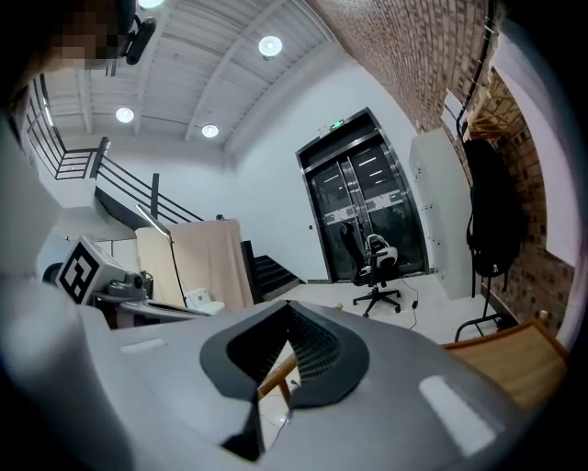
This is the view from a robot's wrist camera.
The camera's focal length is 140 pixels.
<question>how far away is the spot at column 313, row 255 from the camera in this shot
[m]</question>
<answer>About 2.994 m.</answer>
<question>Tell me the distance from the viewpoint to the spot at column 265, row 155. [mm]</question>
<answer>3661 mm from the camera.</answer>
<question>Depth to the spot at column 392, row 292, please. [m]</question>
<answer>1.459 m from the camera.</answer>
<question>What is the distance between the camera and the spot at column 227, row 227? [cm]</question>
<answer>The camera is 246.0 cm from the spot at column 227, row 227.</answer>
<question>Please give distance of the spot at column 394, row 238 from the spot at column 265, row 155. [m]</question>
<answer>About 3.761 m apart.</answer>
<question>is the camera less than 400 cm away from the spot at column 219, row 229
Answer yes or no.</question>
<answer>Yes.</answer>
